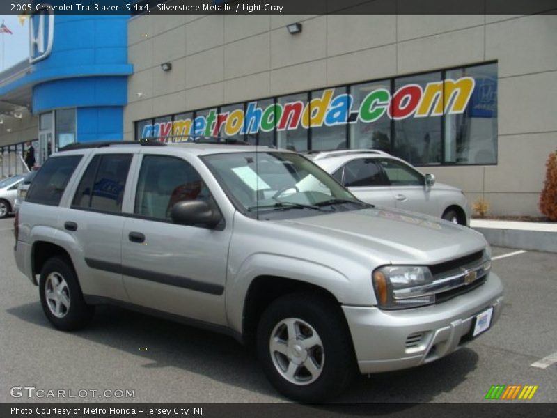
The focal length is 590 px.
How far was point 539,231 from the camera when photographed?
32.5 feet

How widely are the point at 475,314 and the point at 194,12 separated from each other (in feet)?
62.8

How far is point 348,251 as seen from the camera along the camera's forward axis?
377 cm

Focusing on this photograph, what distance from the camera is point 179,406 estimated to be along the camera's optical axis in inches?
156

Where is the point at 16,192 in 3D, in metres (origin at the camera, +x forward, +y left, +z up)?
(19.22, 8.56, 0.53)

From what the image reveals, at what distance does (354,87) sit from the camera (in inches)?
625

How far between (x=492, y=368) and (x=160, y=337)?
9.72 ft

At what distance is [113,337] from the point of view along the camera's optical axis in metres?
5.61

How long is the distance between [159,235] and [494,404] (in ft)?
9.02

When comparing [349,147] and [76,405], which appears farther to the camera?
[349,147]

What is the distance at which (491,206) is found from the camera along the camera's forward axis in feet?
42.5

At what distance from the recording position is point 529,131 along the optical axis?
12273 millimetres

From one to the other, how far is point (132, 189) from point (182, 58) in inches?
691

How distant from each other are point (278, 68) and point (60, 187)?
498 inches

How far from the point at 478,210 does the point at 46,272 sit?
31.9ft

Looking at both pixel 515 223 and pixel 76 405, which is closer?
pixel 76 405

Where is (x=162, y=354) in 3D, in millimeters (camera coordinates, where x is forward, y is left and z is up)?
(5082, 1001, -1253)

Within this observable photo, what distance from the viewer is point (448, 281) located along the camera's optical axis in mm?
3879

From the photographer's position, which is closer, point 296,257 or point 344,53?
point 296,257

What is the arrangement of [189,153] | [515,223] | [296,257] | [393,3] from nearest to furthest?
[296,257] < [189,153] < [515,223] < [393,3]

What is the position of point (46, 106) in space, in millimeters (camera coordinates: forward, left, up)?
(27406, 10777, 4748)

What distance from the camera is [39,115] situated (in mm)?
29203

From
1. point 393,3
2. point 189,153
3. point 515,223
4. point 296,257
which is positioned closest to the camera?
point 296,257
